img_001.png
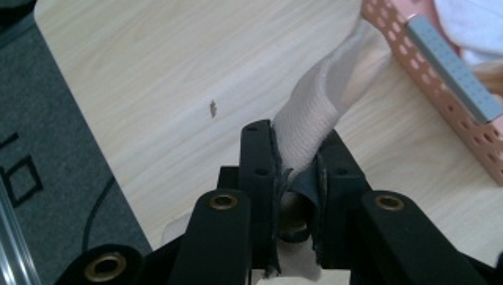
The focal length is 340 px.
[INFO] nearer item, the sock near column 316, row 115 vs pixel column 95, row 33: sock near column 316, row 115
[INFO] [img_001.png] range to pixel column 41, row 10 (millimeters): 365
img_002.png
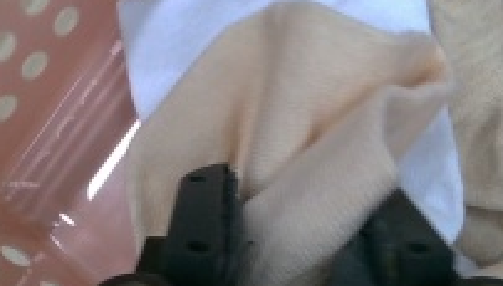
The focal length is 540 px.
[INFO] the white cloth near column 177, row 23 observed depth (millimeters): 151
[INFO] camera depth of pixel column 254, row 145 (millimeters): 98
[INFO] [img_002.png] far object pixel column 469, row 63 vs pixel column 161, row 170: pixel column 469, row 63
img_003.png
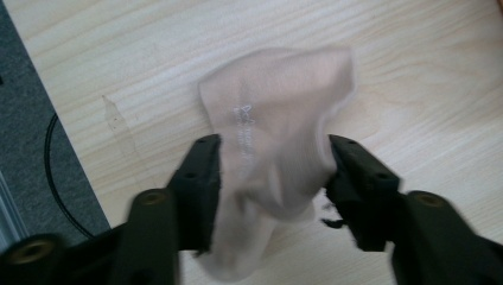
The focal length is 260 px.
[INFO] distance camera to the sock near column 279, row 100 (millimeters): 138
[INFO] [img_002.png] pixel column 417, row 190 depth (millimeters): 127
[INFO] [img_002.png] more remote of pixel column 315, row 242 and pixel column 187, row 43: pixel column 187, row 43
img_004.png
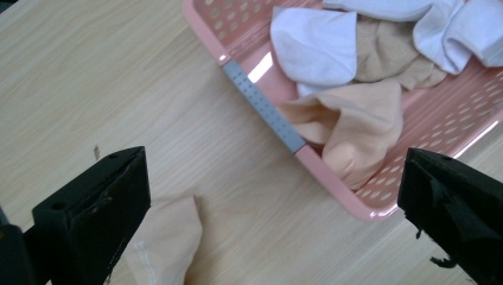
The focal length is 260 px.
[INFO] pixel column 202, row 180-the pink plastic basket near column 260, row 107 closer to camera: pink plastic basket near column 260, row 107
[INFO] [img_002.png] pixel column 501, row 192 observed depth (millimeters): 135
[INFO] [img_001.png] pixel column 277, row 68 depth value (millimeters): 311
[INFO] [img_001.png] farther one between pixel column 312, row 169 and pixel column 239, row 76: pixel column 239, row 76
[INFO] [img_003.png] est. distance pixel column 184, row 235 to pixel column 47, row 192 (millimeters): 932
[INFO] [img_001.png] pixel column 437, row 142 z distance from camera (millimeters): 279
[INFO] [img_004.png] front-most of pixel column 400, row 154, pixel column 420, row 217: pixel column 420, row 217
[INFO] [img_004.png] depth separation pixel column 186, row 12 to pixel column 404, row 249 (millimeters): 36
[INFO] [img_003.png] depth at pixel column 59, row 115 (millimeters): 154
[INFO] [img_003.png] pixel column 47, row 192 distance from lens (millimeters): 777
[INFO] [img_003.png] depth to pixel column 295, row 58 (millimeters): 142
